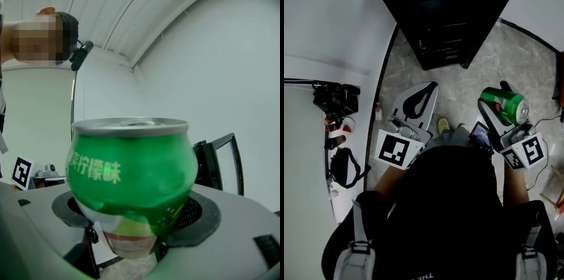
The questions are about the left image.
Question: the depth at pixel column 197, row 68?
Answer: 83.0 centimeters

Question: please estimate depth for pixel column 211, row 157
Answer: 32.9 centimeters

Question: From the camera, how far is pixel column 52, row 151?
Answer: 67.7 centimeters

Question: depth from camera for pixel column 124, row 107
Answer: 114.7 centimeters

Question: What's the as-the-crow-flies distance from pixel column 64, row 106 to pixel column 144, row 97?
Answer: 123.3 centimeters

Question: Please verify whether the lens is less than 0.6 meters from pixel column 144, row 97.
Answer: no

